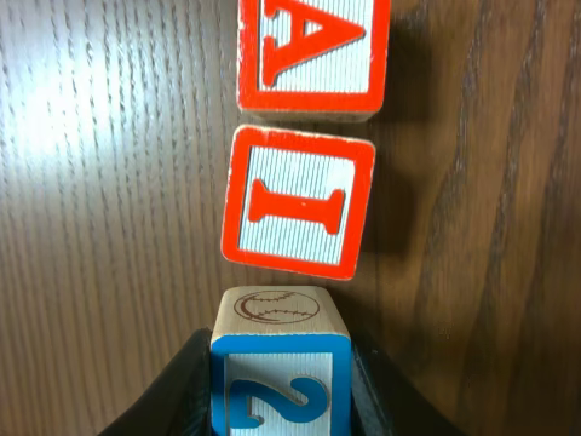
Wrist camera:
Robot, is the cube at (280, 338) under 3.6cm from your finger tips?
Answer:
yes
